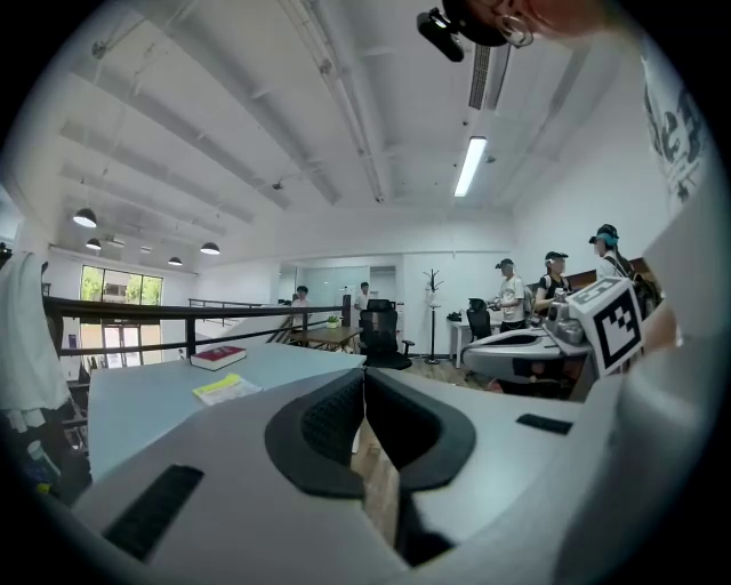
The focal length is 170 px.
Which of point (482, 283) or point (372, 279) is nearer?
point (482, 283)

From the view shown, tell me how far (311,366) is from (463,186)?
120.91 inches

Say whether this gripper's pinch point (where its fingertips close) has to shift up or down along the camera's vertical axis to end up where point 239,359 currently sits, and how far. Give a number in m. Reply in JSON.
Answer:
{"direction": "down", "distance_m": 0.344}

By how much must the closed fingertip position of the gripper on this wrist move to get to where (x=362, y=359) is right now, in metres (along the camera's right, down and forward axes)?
(-0.013, 0.377, 0.882)

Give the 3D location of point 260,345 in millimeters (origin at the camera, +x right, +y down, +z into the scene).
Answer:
(-772, 436, 1153)

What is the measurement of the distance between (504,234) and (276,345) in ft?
14.761

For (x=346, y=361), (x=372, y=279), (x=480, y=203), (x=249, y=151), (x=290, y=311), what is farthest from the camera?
(x=372, y=279)

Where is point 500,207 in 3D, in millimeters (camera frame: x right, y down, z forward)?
(3182, -1872, 3154)

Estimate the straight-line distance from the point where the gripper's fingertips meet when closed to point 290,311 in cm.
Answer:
194.2

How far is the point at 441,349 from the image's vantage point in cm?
318.2

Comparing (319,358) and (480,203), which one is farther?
(480,203)

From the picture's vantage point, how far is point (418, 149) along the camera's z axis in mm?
2280

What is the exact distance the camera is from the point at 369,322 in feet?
7.323

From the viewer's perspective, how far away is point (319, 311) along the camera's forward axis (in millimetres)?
2515

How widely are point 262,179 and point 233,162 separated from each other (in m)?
0.773

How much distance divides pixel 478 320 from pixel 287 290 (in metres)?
5.068

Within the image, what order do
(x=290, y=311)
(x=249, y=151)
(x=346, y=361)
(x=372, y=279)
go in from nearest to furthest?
(x=346, y=361), (x=290, y=311), (x=249, y=151), (x=372, y=279)

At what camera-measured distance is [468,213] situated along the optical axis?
10.960 feet

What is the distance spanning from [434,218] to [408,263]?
3.901ft

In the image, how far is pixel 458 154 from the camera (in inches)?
87.16

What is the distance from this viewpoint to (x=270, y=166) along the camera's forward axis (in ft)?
9.216

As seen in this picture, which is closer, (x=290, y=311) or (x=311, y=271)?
(x=290, y=311)

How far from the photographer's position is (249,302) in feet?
14.528

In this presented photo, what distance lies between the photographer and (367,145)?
217.1 cm

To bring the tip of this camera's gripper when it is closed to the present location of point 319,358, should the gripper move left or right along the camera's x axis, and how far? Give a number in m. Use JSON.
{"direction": "left", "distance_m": 0.278}

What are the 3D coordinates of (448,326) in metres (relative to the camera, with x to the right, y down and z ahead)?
(1.701, 0.769, 3.210)

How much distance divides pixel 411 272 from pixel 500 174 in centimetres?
258.2
